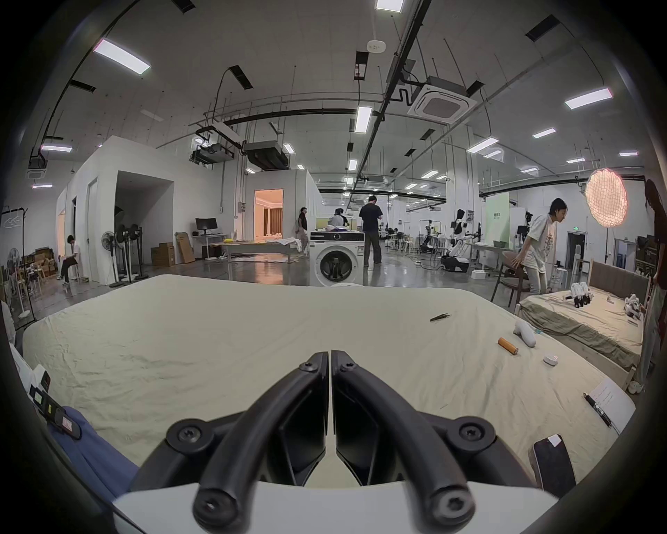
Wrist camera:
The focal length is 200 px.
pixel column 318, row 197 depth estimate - 310.6in
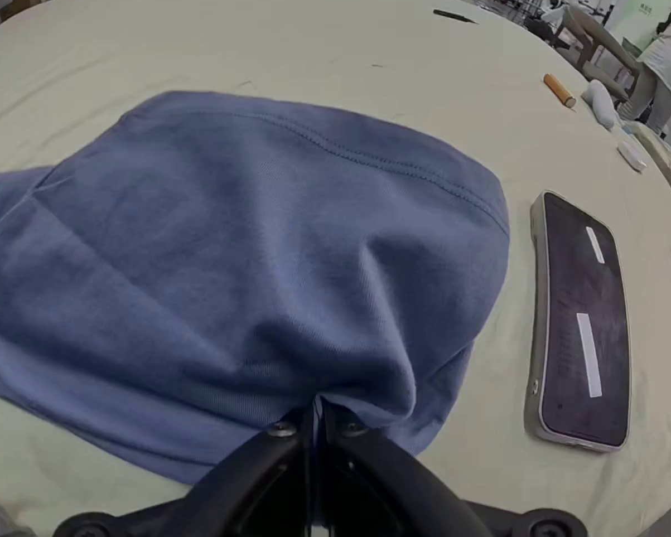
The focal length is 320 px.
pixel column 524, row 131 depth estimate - 10.3in
